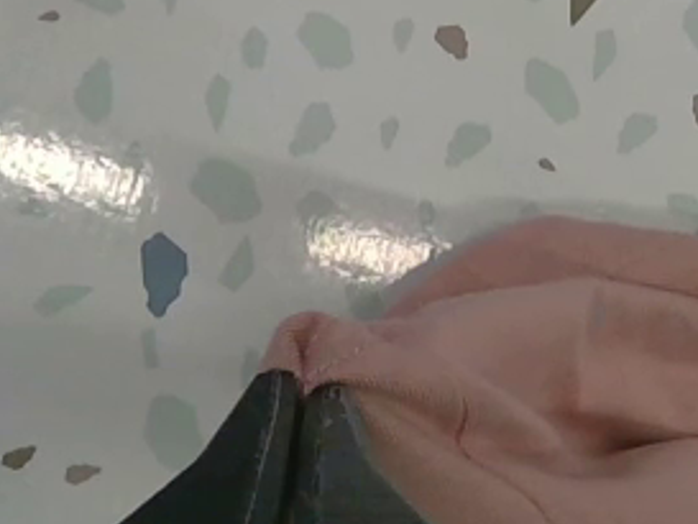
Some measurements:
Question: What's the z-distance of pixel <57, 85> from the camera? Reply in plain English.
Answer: 265 millimetres, roughly.

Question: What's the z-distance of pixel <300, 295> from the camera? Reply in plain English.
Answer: 270 millimetres.

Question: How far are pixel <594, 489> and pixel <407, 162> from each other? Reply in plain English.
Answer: 100 millimetres or so.

